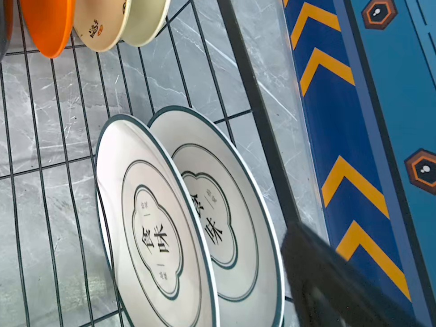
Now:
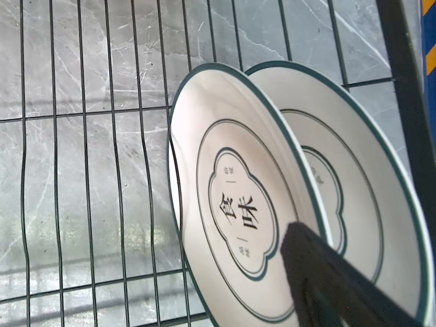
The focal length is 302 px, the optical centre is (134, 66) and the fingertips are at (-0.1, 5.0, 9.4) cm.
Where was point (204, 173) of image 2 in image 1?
[127, 212]
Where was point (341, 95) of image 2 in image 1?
[214, 130]
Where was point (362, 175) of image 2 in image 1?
[239, 193]
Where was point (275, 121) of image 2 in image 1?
[166, 161]
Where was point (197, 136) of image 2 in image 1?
[119, 179]
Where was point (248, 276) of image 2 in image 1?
[168, 297]
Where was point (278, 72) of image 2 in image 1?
[174, 115]
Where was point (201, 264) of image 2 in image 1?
[132, 298]
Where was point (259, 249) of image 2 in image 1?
[172, 270]
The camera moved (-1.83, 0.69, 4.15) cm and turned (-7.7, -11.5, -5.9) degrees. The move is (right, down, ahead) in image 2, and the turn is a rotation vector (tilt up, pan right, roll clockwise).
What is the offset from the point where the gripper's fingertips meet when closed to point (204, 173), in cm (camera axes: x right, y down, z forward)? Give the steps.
Match in image 1: (127, 212)
Lens distortion: small
Without the rotation = (127, 212) rotated by (7.7, 11.5, 5.9) degrees = (174, 168)
Shift in x = 174 - 204 = -30 px
Pixels from centre = 174 - 134 = 40 px
Depth = (focal length * move right - pixels from centre * move ahead) / shift = (302 * (-1.83) - 40 * 4.15) / (-30) = (-552.66 - 166) / (-30) = -718.66 / (-30) = 24.0 cm
Right of the camera: about 5.5 cm
Down from the camera: about 8.0 cm
Offset = (right, down, depth) - fingertips = (5.5, 8.0, 24.0) - (-0.1, 5.0, 9.4) = (5.6, 3.0, 14.6) cm
Between the fingers? no
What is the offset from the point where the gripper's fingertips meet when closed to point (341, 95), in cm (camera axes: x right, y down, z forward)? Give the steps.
Match in image 1: (214, 130)
Lens distortion: small
Without the rotation = (214, 130) rotated by (7.7, 11.5, 5.9) degrees = (275, 103)
Shift in x = 275 - 341 = -66 px
Pixels from centre = 275 - 134 = 141 px
Depth = (focal length * move right - pixels from centre * move ahead) / shift = (302 * (-1.83) - 141 * 4.15) / (-66) = (-552.66 - 585.15) / (-66) = -1137.81 / (-66) = 17.2 cm
Right of the camera = (x - centre x) * depth / focal length = (341 - 134) * 17.2 / 302 = 11.8 cm
Down from the camera = (y - centre y) * depth / focal length = (95 - 66) * 17.2 / 302 = 1.7 cm
Offset = (right, down, depth) - fingertips = (11.8, 1.7, 17.2) - (-0.1, 5.0, 9.4) = (11.9, -3.3, 7.8) cm
Between the fingers? no
